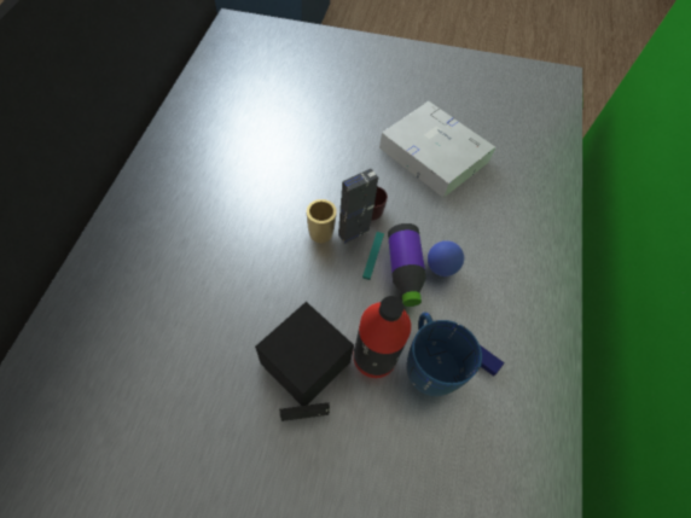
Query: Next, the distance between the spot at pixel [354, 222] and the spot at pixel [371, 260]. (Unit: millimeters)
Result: 74mm
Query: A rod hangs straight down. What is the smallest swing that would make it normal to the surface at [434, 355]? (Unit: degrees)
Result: 0 degrees
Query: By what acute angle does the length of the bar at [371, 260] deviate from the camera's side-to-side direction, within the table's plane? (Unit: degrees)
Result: 74 degrees
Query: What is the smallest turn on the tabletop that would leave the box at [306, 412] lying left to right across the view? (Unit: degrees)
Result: 10 degrees
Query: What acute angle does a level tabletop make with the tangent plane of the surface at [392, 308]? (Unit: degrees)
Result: 0 degrees
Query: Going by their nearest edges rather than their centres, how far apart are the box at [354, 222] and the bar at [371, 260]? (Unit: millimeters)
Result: 14mm
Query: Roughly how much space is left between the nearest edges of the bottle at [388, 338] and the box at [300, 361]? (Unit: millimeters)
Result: 5mm
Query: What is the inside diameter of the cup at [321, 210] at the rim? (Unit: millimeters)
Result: 43mm
